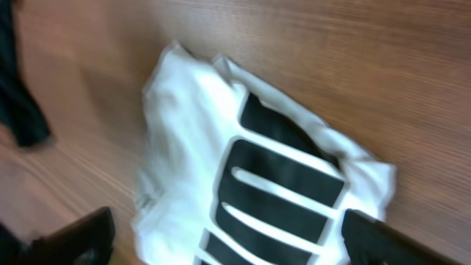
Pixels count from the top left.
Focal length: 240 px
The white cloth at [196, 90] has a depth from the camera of 22.9 cm.
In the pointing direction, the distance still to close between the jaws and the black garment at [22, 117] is 27.6 cm.
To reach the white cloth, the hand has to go left.
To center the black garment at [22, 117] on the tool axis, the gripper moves 33.6 cm to the left and 6.4 cm down.
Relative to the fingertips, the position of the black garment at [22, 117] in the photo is higher.
